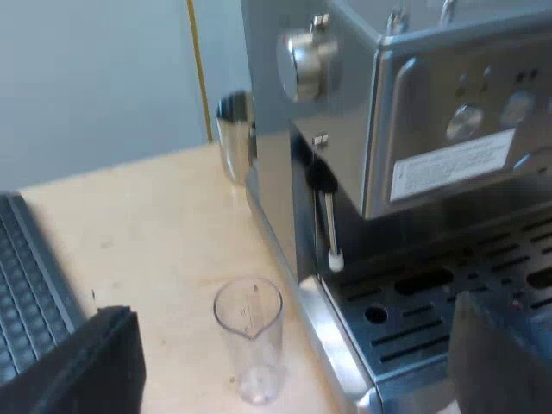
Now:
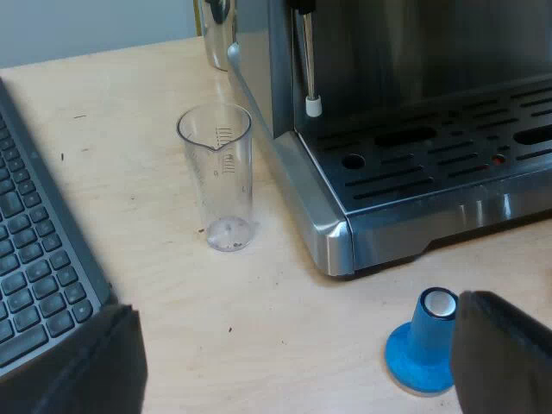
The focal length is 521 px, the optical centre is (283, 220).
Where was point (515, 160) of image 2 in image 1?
[530, 309]
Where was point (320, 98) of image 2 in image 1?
[342, 253]
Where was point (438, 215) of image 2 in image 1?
hidden
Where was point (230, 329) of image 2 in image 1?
out of view
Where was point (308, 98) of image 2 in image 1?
[330, 254]
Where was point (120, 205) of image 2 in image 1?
[152, 350]
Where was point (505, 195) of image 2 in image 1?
hidden
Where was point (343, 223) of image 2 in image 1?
[373, 390]
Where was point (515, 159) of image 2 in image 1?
[530, 307]
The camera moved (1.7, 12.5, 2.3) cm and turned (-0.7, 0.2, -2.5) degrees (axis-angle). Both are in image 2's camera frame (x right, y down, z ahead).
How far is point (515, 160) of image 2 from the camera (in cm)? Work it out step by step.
Same point in image 1: (530, 309)
Lens distortion: small
Without the rotation = (530, 309) rotated by (0.7, -0.2, 2.5) degrees = (523, 313)
Disparity in y = 313 - 160 = 153 px
Pixels from centre = 313 - 220 = 93 px
Depth = (focal length × move down - pixels from centre × move ahead) / disparity = (521 × 12.5 - 93 × 2.3) / 153 = (6512.5 - 213.9) / 153 = 6298.6 / 153 = 41.2 cm
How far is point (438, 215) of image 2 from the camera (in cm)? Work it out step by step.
Same point in image 1: hidden, so can't triangulate
Depth by eye ≈ 39.2 cm
